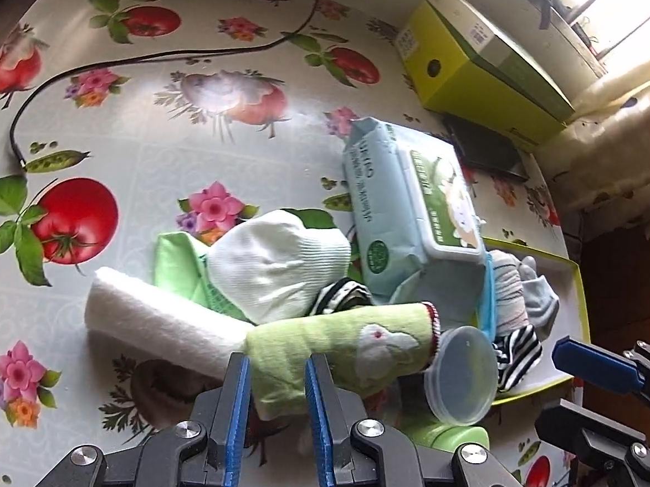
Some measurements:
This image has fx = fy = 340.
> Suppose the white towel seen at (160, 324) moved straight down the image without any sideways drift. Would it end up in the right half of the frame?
no
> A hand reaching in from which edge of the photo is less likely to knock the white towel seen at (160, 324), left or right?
right
